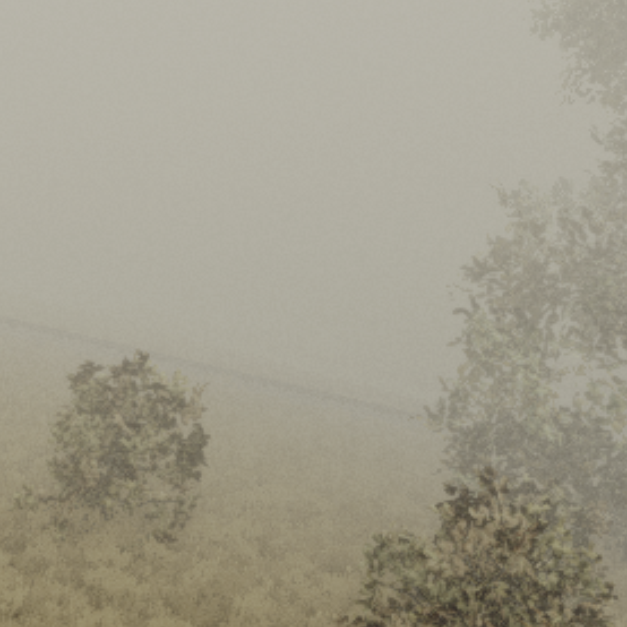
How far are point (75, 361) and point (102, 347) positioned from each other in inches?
257

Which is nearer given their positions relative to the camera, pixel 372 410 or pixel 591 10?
pixel 591 10

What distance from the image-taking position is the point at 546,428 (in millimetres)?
17242

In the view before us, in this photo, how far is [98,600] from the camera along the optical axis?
36.5 feet

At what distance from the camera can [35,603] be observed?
10.3m

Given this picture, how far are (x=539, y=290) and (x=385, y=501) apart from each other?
24.4 ft

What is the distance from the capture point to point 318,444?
88.9ft

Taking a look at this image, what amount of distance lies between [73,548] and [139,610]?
5.24ft

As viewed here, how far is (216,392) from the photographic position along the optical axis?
111ft

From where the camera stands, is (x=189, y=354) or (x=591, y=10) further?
(x=189, y=354)

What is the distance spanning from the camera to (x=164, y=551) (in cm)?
1245

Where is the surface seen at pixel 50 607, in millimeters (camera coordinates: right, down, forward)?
(-3565, 3780, 10277)

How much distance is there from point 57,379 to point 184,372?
1141cm

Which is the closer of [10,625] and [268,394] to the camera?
[10,625]

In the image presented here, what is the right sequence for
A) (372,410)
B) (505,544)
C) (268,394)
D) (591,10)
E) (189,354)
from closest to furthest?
(505,544) < (591,10) < (268,394) < (372,410) < (189,354)

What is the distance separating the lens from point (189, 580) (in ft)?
40.1

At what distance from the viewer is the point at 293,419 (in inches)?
1218

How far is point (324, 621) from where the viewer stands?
12327mm

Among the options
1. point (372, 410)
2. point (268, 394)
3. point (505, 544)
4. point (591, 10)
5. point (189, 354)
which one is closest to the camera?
point (505, 544)

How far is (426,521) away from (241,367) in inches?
1105

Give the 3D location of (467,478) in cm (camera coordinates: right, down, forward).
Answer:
(351, 367, 1890)
